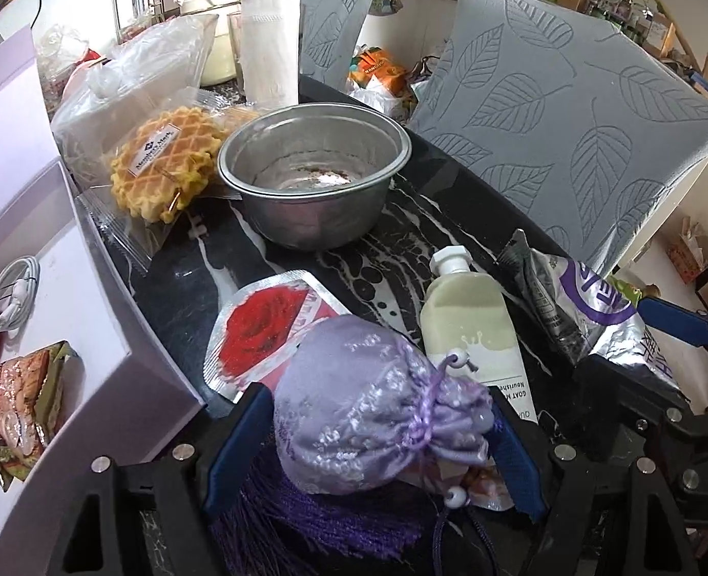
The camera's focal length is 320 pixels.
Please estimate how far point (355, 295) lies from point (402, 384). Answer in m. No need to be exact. Estimated: 0.07 m.
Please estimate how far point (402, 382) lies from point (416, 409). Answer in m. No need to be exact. Estimated: 0.01 m.
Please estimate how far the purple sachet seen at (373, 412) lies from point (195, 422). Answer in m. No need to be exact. Estimated: 0.09 m.
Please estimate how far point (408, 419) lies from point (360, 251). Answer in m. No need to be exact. Estimated: 0.11 m.
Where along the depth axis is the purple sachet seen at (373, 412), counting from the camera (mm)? It's 90 mm away.
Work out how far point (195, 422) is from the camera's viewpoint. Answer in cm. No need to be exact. Close to 12 cm.
